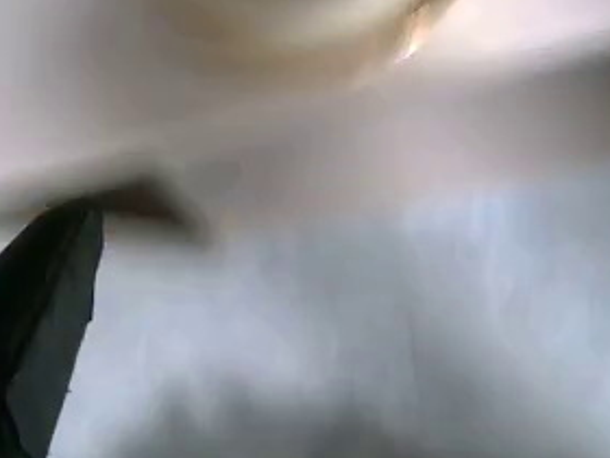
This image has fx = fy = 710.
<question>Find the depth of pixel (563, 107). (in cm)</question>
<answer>51.6 cm</answer>
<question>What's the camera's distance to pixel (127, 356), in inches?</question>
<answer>30.4 in</answer>
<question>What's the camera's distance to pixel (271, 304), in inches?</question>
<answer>28.7 in</answer>
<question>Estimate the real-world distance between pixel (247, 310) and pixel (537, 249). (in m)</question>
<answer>0.294 m</answer>
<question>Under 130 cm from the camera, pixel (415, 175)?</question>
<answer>Yes</answer>
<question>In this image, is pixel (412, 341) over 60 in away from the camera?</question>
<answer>No</answer>
